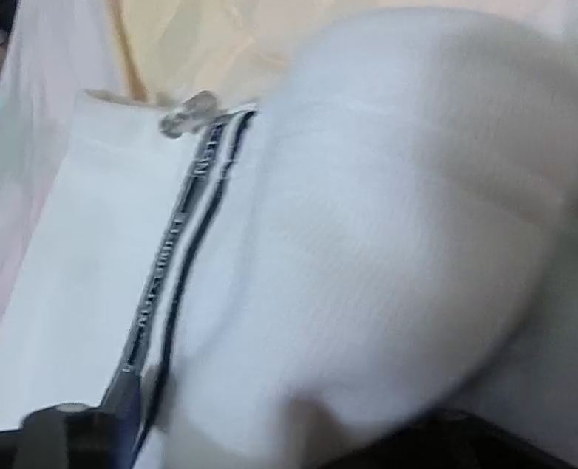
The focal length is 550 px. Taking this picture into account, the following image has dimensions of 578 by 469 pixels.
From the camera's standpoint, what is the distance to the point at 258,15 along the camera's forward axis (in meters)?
0.22

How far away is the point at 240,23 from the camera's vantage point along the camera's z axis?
0.740 ft

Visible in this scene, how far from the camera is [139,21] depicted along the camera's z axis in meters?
0.30

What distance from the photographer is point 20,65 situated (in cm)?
45.9

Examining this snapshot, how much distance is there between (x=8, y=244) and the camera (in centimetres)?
41.0

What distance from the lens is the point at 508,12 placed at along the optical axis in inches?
5.69

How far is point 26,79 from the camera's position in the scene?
0.43 meters

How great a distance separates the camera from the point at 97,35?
339 mm

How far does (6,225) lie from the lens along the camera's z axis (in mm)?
424

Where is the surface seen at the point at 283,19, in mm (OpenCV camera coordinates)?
(0, -85, 208)

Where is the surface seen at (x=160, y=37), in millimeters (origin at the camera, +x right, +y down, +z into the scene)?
(-66, -106, 277)

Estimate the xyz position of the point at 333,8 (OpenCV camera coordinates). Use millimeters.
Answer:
(18, -82, 190)
